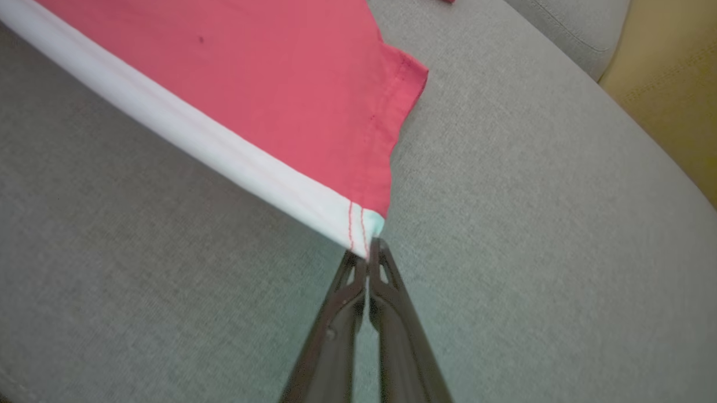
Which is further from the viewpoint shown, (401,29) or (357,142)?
(401,29)

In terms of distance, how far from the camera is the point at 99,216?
13.3cm

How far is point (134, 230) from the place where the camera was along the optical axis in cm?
13.4

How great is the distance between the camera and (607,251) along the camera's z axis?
20.5 centimetres

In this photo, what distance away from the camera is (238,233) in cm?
14.3

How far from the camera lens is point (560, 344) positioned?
0.168 m

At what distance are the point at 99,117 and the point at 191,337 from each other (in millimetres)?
119

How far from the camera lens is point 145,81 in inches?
5.42

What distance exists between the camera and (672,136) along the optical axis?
1.278 feet

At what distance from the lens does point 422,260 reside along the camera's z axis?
16.1cm

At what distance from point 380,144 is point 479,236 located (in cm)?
8.3

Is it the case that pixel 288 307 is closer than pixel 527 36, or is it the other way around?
pixel 288 307

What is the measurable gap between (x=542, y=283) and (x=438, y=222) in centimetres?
8.2

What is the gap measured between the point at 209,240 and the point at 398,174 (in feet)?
0.357

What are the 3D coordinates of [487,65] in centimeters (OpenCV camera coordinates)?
(10.5, -11.0, 23.6)

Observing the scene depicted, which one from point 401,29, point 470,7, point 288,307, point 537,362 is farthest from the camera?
point 470,7

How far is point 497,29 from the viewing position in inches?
10.41

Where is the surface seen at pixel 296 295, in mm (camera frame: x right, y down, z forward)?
(-31, 47, 141)

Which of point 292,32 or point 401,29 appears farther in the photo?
point 401,29

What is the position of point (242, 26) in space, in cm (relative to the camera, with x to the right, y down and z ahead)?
(-6.5, -9.9, 16.7)

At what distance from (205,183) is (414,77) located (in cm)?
14.0

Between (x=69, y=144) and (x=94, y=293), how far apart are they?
0.242ft

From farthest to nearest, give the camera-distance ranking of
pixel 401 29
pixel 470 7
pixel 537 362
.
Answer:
pixel 470 7 > pixel 401 29 > pixel 537 362
